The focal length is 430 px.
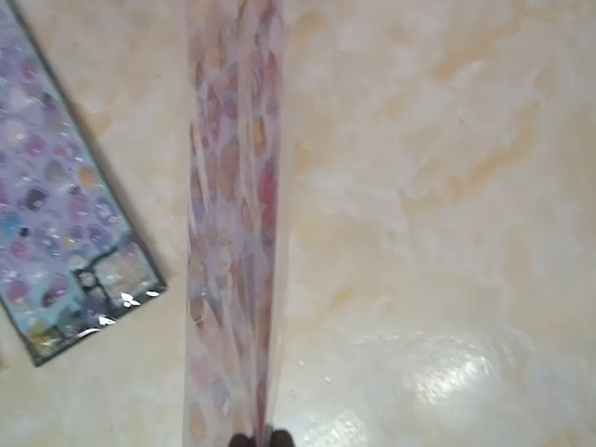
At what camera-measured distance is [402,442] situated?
0.795 feet

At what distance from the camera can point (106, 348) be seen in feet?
0.779

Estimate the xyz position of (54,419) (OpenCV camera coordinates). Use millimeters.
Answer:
(-145, 108, 241)

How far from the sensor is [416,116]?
8.90 inches

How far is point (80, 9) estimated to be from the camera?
0.220 meters

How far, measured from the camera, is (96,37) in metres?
0.222

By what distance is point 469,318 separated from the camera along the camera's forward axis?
9.29 inches

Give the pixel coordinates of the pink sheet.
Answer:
(237,178)

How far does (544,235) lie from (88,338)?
25.3 centimetres

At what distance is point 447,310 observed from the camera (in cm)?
23.5

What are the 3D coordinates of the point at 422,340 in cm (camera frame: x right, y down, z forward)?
(6.5, 5.8, 23.7)

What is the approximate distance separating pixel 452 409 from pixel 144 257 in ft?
0.608

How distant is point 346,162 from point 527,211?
0.313ft

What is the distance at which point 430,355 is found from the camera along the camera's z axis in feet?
0.780

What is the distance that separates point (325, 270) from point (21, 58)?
19.9 centimetres
